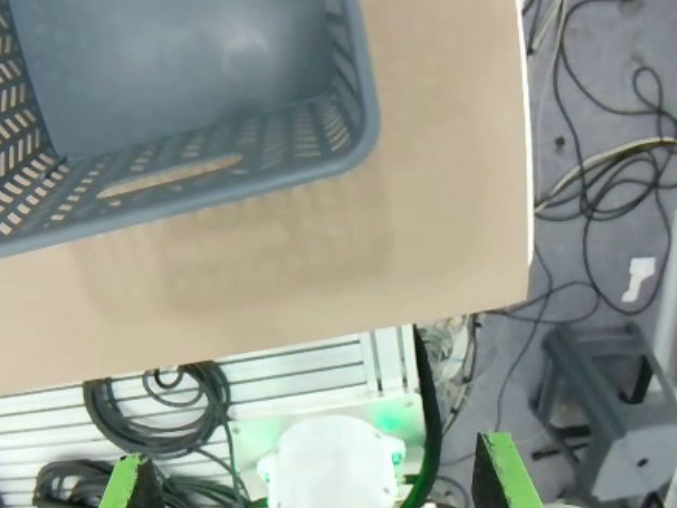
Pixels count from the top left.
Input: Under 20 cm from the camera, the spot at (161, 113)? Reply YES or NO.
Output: NO
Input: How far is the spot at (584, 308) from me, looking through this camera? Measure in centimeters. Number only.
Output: 150.7
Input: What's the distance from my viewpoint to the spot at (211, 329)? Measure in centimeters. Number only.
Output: 42.6
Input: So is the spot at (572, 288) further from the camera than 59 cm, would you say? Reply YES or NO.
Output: YES
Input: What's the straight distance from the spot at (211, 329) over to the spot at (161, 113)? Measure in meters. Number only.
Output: 0.169
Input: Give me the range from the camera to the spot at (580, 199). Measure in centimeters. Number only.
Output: 136.1
